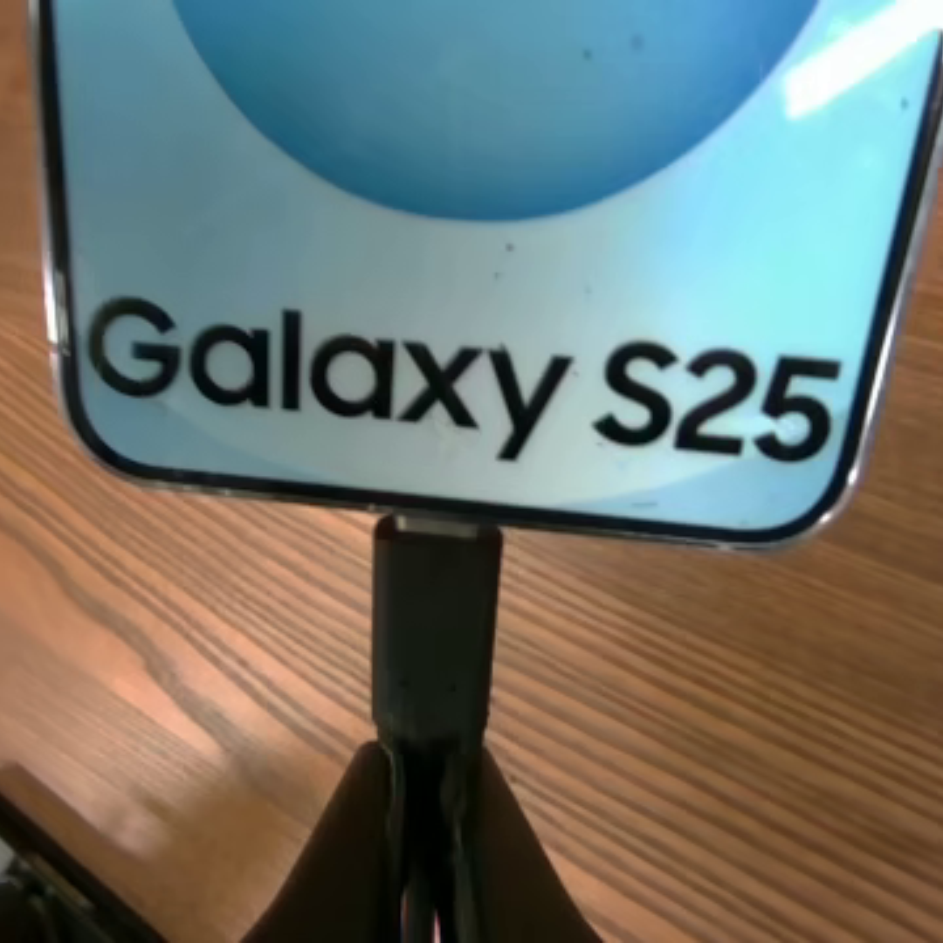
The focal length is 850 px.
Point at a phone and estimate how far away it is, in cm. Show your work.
Location: (483, 244)
Edges: (48, 273), (910, 273)
Apparent size = 910 - 48 = 862 px
Actual size ~ 6.3 cm
Depth = focal length * actual size / apparent size = 850 * 6.3 / 862 = 6.2 cm
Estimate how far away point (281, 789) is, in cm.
36.9
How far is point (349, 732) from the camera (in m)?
0.358
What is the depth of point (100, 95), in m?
0.060
